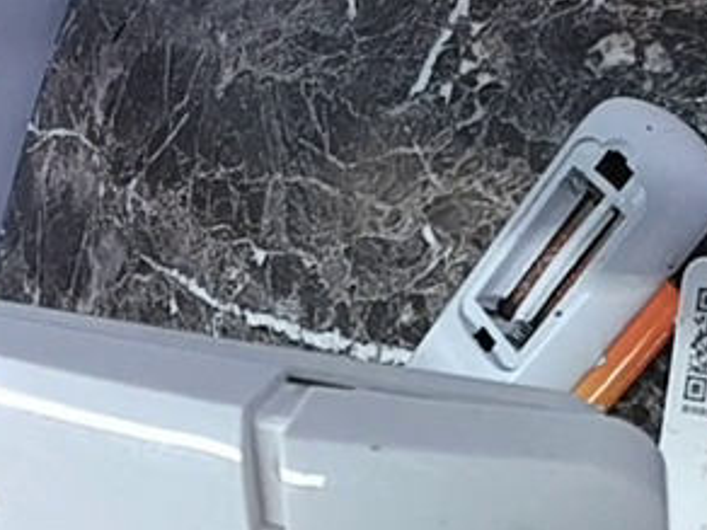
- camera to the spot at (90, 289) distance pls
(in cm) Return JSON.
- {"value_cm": 46.3}
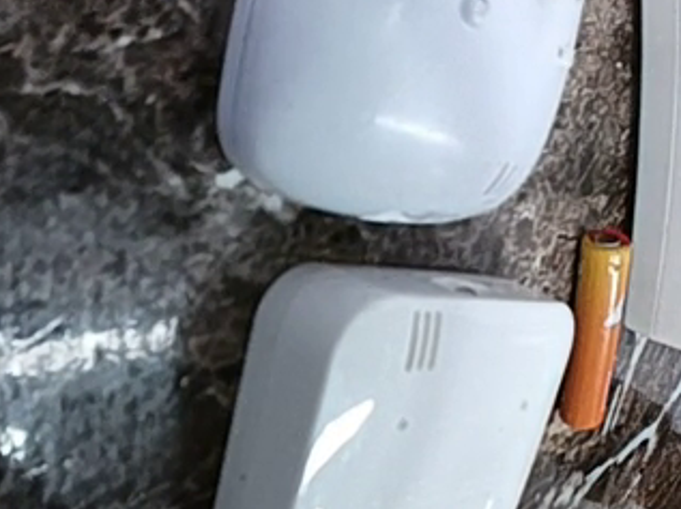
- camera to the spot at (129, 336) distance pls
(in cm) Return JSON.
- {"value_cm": 7.4}
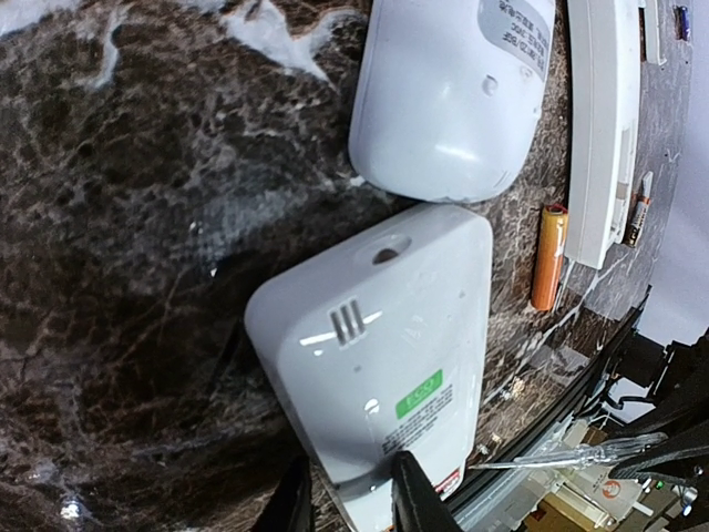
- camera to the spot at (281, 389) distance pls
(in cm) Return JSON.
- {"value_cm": 6.4}
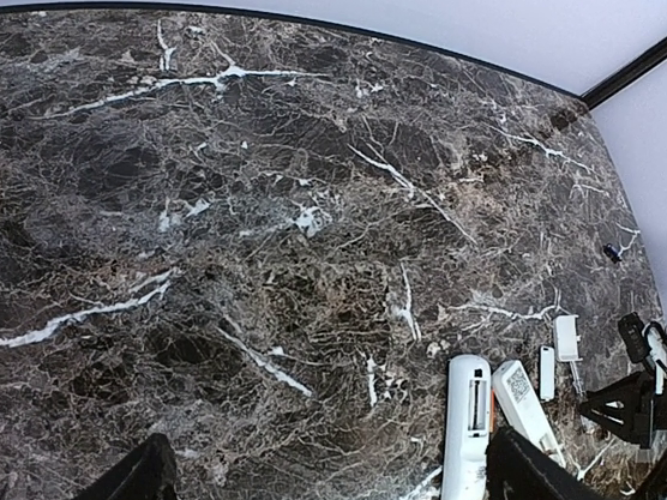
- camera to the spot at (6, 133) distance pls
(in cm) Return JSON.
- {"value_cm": 24.7}
